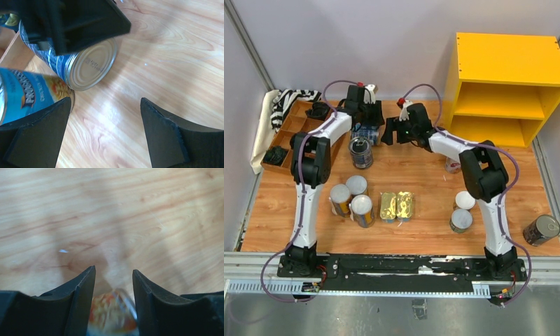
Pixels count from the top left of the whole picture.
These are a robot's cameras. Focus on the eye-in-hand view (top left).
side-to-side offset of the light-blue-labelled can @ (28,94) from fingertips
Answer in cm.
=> left: 9.5
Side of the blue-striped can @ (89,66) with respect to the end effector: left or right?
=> left
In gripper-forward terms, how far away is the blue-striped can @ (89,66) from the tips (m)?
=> 0.045
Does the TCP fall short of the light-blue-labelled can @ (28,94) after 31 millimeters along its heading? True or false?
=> False
